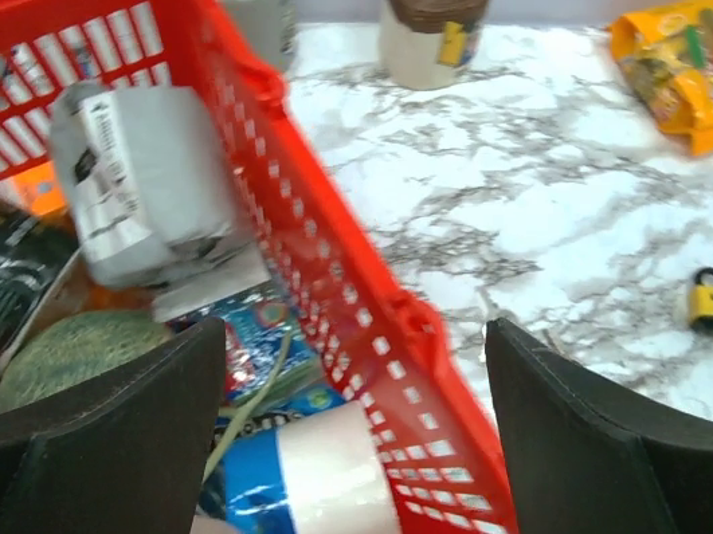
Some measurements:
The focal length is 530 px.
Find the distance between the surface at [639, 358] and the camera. 495 millimetres.
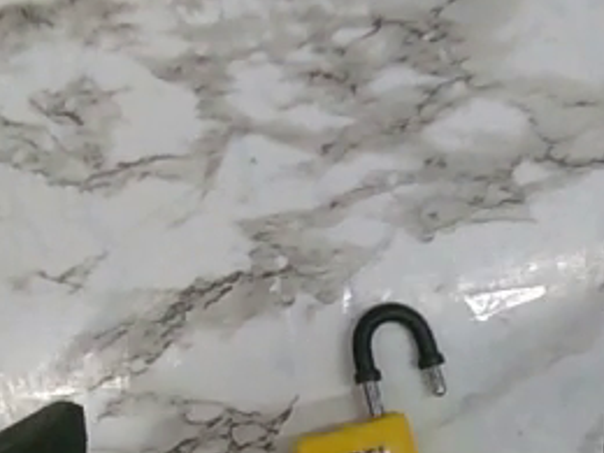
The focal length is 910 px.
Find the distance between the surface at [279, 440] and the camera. 347 millimetres.
